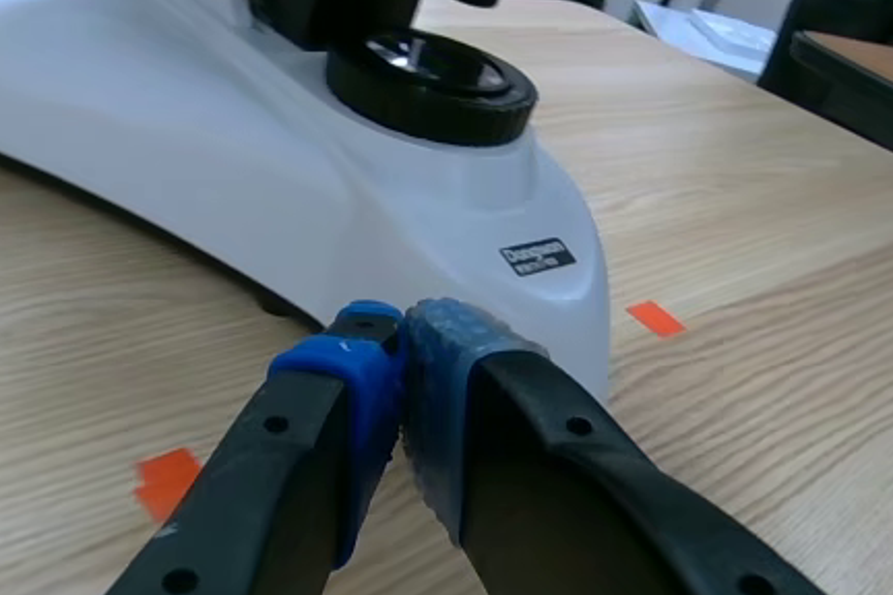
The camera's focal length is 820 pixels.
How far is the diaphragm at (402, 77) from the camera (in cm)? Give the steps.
Physical span ≈ 6.0 cm
Opposite edges: (328, 51), (525, 121)
Span in pixels = √((525 - 328)² + (121 - 51)²) = 209 px
Depth = focal length × physical span / span in pixels = 820 × 6.0 / 209 = 23.5 cm
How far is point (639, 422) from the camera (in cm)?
26.9
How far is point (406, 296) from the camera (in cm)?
21.7
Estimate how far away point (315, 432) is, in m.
0.091
